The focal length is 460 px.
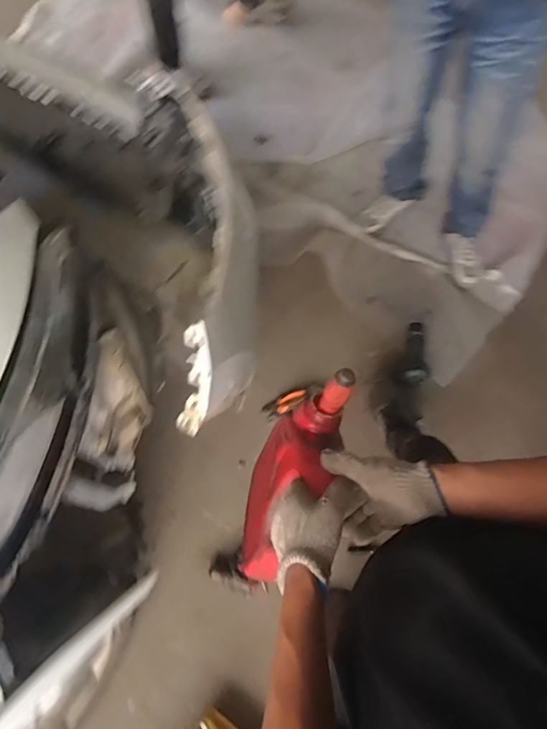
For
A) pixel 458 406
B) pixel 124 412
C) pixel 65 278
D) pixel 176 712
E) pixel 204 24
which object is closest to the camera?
pixel 65 278

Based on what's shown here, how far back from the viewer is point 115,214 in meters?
1.400

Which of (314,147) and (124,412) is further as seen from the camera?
(314,147)

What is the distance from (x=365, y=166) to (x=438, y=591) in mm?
1470

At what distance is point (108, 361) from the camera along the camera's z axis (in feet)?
2.362

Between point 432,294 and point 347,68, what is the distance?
1.221 metres

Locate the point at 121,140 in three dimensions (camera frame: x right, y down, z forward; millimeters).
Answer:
(-394, -580, 1197)

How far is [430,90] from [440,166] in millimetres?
263

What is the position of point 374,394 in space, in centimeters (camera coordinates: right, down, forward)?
(29.7, 8.8, 135.7)

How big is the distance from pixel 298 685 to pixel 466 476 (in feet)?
0.851

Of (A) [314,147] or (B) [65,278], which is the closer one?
(B) [65,278]

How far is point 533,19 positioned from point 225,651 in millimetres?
1628

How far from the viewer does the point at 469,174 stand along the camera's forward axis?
1326 mm

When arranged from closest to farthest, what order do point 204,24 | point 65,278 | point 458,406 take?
point 65,278 → point 458,406 → point 204,24

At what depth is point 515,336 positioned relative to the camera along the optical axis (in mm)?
1535

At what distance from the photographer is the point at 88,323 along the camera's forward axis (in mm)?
655

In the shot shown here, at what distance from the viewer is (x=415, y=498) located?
1.673 ft

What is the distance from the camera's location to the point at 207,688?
1.208 meters

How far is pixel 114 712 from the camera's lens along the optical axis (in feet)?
3.904

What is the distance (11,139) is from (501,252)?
172.2 centimetres

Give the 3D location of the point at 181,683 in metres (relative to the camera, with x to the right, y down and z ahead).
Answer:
(-0.243, 0.846, 1.223)

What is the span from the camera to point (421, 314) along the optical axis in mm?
1547

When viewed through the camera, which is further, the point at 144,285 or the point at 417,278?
the point at 417,278
